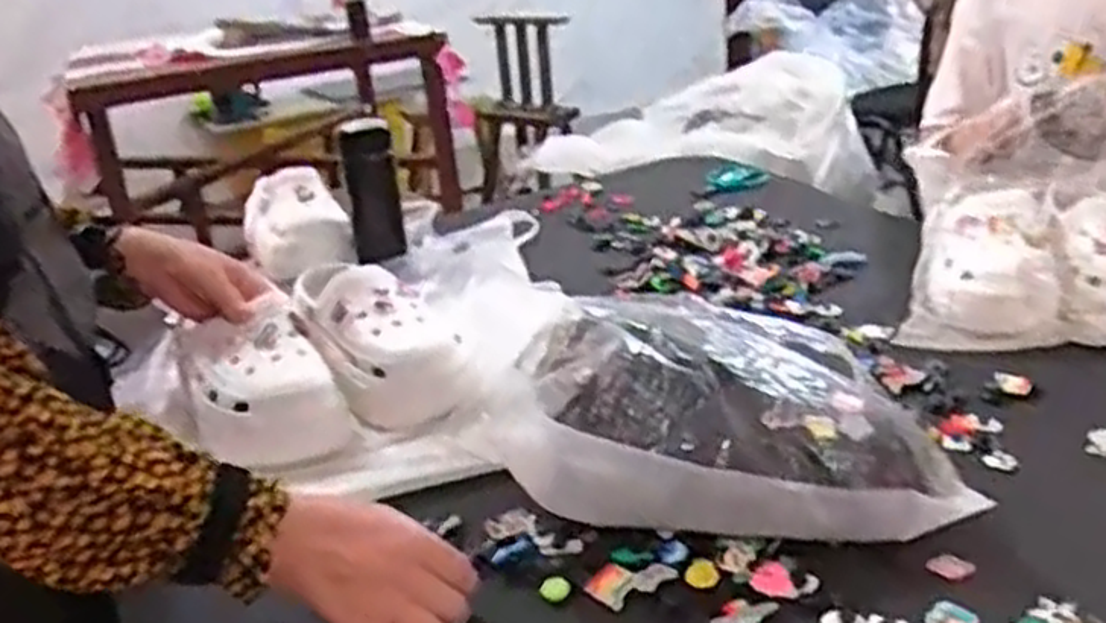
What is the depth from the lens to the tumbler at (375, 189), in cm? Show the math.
Edges: (360, 117), (383, 261)
Physical size across the line of sight ≈ 16.7 cm
Size in the image = sqrt((383 - 360)^2 + (261 - 117)^2) = 146 px
Focal length ≈ 1030 px
Depth = focal length * physical size / size in the image = 1030 * 16.7 / 146 = 117.8 cm
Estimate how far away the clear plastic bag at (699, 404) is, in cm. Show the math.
Edges: (465, 434), (958, 471)
Physical size across the line of sight ≈ 36.4 cm
Size in the image = sqrt((958 - 465)^2 + (471 - 434)^2) = 494 px
Depth = focal length * physical size / size in the image = 1030 * 36.4 / 494 = 75.9 cm
